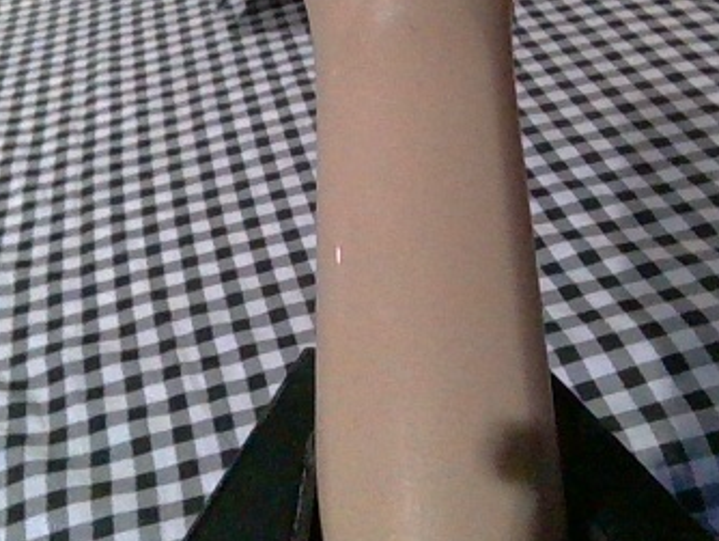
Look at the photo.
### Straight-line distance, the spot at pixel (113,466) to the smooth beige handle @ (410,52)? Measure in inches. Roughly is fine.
~15 in

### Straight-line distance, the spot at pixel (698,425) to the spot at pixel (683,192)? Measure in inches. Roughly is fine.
~6 in

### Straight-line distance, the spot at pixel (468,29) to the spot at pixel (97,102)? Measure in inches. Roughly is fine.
~25 in

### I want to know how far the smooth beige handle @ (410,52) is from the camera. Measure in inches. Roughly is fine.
It's about 4 in away.

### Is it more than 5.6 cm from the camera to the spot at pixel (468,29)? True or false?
true

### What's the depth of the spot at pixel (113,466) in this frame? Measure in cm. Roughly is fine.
Somewhere near 43 cm.

